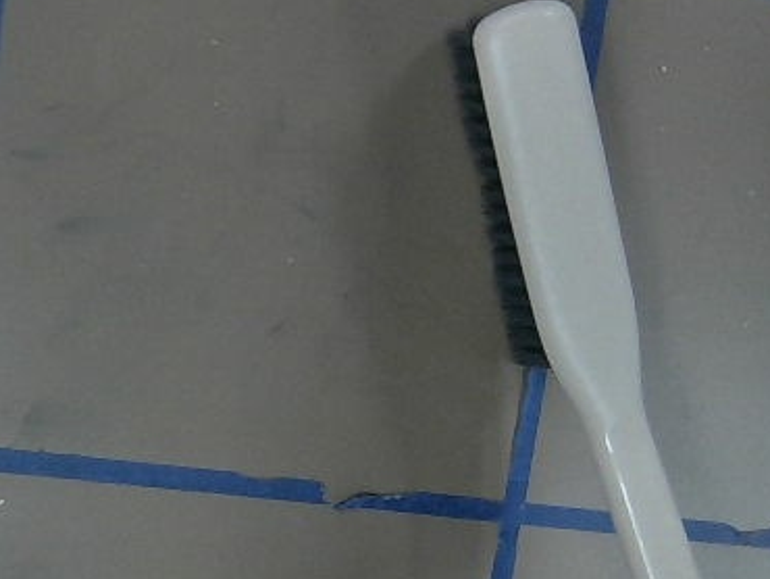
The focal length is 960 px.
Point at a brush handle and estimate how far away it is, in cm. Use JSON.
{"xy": [527, 46], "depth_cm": 34.3}
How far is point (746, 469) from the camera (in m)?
0.435
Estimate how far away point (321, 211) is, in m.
0.389
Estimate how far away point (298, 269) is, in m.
0.391
